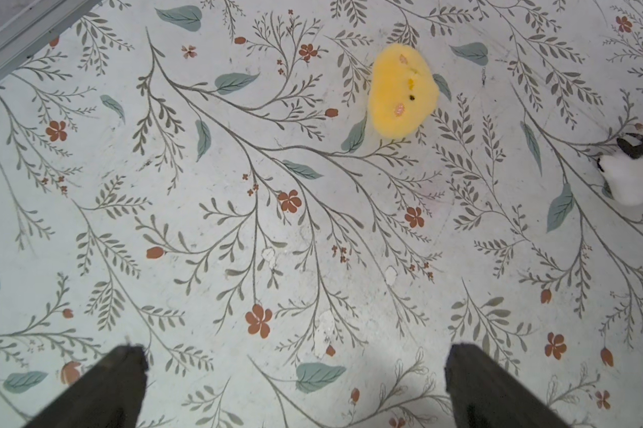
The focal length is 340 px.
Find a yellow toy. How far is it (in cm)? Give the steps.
Position in the image: (404, 91)
Edges: (397, 138), (410, 47)
Size in pixels = √((410 − 397)² + (138 − 47)²) = 92 px
Real size ≈ 6.1 cm
Depth = focal length × real size / size in pixels = 340 × 6.1 / 92 = 22.5 cm
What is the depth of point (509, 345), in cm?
23.2
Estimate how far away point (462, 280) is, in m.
0.236
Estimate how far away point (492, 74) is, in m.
0.266
